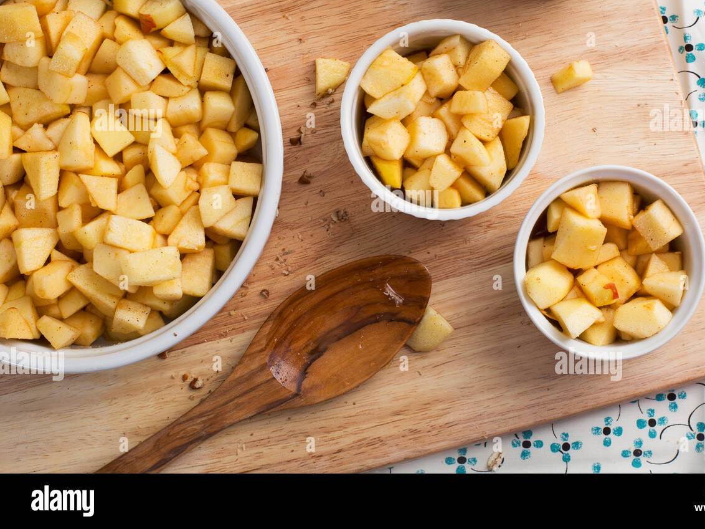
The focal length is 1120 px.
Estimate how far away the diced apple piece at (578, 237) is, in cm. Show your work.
Edges: (585, 217), (567, 267)
True span ≈ 2.5 cm
Span in the image = √((585 − 567)² + (267 − 217)²) = 53 px
Depth = focal length × true span / span in the image = 1120 × 2.5 / 53 = 52.8 cm
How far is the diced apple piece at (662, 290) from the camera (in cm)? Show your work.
Edges: (642, 283), (686, 283)
True span ≈ 2.1 cm
Span in the image = 686 − 642 = 44 px
Depth = focal length × true span / span in the image = 1120 × 2.1 / 44 = 53.5 cm
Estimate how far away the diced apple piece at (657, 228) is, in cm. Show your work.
Edges: (647, 206), (672, 240)
True span ≈ 2.0 cm
Span in the image = √((672 − 647)² + (240 − 206)²) = 42 px
Depth = focal length × true span / span in the image = 1120 × 2.0 / 42 = 53.3 cm
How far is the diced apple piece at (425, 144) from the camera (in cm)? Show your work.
Edges: (419, 117), (419, 167)
True span ≈ 2.3 cm
Span in the image = 167 − 117 = 50 px
Depth = focal length × true span / span in the image = 1120 × 2.3 / 50 = 51.5 cm
